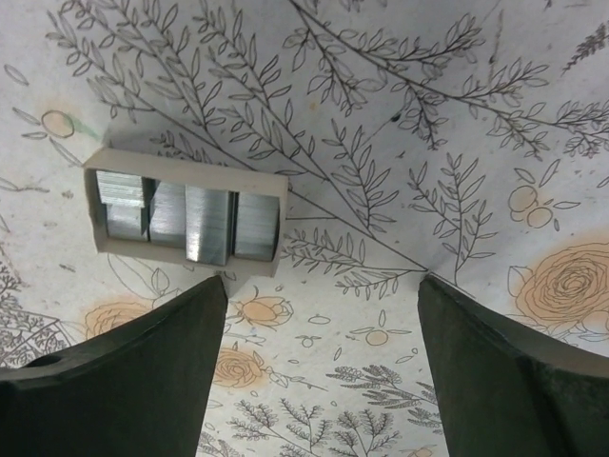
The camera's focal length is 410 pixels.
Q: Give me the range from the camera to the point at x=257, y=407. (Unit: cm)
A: Depth: 19.6 cm.
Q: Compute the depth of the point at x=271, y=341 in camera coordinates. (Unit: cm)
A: I'd say 16.9 cm.
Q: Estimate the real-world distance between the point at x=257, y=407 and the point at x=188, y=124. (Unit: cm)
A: They're about 13.9 cm apart.
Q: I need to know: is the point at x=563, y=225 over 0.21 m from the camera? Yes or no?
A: no
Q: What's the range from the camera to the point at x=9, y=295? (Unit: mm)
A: Roughly 157 mm.
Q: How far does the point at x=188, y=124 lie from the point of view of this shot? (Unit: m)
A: I'd say 0.118 m.
